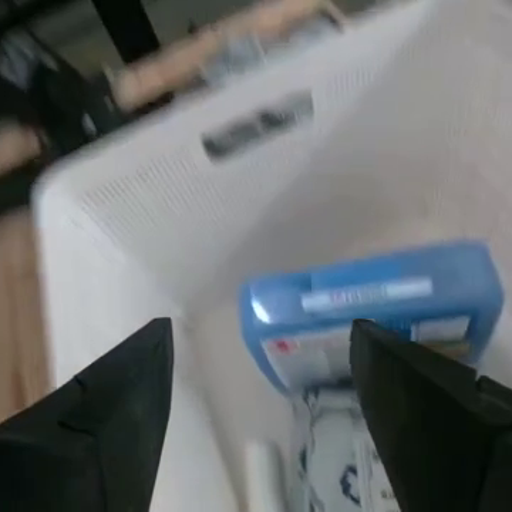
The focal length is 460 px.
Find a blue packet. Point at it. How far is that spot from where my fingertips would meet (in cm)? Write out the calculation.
Where the fingertips would meet: at (269, 334), depth ≈ 10.9 cm
Blue packet: at (373, 305), depth ≈ 26.4 cm
Ahead = object depth - fingertip depth = 26.4 - 10.9 = 15.5 cm
Right of the fingertips ≈ 7.4 cm
Down from the fingertips ≈ 0.9 cm
Total distance = √(ahead² + right² + down²) = √(15.5² + 7.4² + 0.9²) = 17.2 cm
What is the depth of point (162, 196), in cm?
33.1
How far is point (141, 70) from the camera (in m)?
0.699
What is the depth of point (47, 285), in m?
0.242
